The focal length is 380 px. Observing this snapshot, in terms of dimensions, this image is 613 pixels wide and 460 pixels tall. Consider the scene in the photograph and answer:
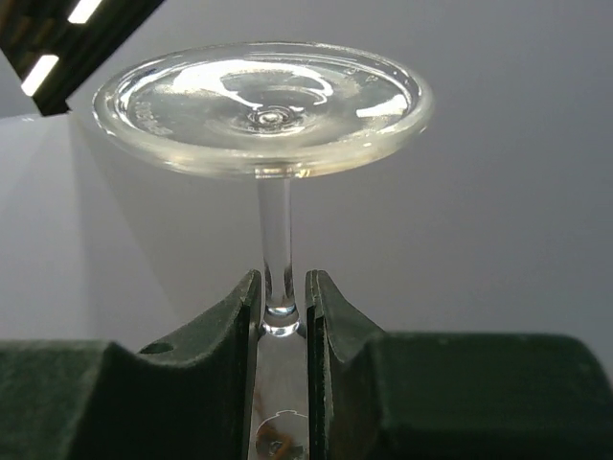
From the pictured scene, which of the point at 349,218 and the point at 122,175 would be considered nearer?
the point at 349,218

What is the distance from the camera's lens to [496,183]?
1.440 feet

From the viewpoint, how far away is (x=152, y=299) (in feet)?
2.937

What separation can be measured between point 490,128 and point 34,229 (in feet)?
2.683

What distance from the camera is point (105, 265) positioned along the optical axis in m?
0.828

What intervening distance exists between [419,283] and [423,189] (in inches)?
5.69

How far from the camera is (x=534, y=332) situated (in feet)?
1.586

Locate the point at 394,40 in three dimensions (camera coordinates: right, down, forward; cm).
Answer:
(10.2, -22.6, 43.9)

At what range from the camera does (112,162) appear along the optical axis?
0.833 m

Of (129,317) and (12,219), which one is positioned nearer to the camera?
(12,219)

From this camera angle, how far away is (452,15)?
39.8 centimetres

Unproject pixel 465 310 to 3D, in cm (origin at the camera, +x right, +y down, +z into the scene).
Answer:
(22.2, 10.9, 52.8)

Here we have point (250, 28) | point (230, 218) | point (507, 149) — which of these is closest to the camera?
point (507, 149)

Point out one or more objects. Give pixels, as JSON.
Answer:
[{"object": "clear wine glass", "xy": [263, 106]}]

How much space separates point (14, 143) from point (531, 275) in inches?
36.48

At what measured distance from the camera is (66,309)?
757mm

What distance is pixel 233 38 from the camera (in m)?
0.559

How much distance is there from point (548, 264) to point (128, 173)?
31.11 inches
